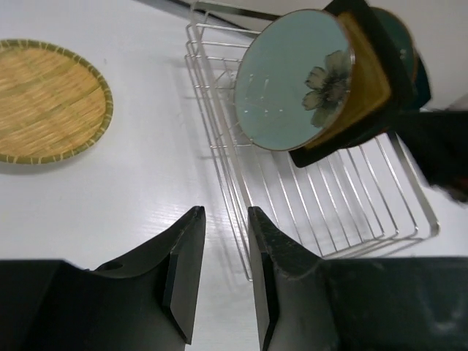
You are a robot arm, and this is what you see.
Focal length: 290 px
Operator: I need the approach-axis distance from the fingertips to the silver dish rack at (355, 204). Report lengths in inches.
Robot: 8.4 in.
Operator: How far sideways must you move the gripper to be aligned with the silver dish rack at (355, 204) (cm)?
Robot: Right by 22.5 cm.
